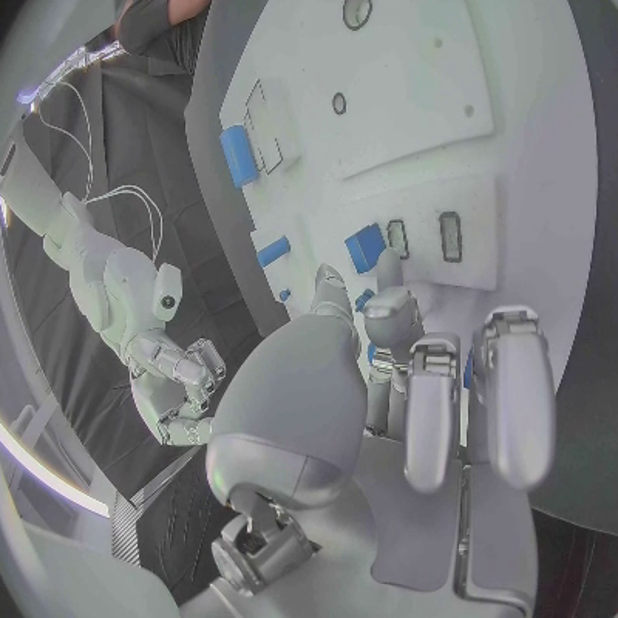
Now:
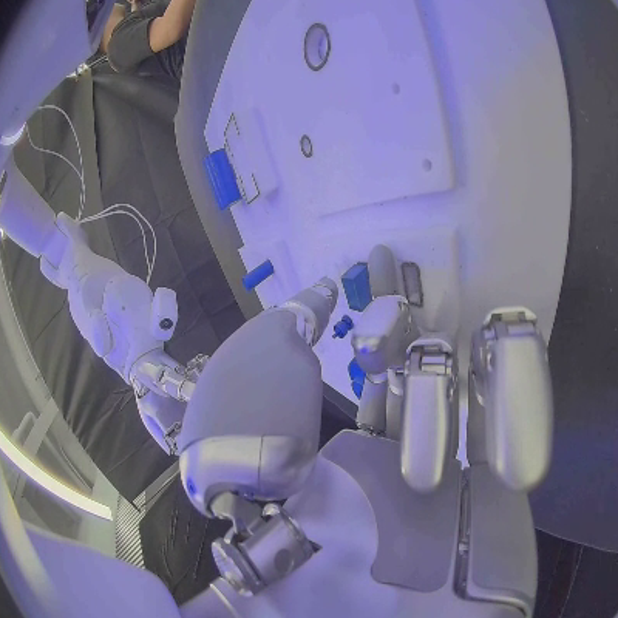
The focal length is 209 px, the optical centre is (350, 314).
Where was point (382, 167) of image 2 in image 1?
[421, 116]
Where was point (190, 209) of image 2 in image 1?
[198, 204]
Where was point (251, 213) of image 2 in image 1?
[266, 191]
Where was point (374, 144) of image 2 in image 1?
[414, 94]
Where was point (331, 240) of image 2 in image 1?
[358, 203]
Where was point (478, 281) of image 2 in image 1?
[517, 232]
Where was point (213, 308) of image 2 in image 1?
[218, 305]
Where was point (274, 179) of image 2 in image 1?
[296, 150]
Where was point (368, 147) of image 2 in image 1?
[407, 98]
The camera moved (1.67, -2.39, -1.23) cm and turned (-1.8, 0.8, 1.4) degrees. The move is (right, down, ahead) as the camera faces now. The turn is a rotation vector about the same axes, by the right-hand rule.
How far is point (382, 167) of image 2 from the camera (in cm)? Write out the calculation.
Match in image 1: (421, 116)
Lens distortion: too large to triangulate
Depth ≈ 9.3 cm
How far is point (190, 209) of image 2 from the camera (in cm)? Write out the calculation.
Match in image 1: (198, 204)
Lens distortion: too large to triangulate
Depth ≈ 75.9 cm
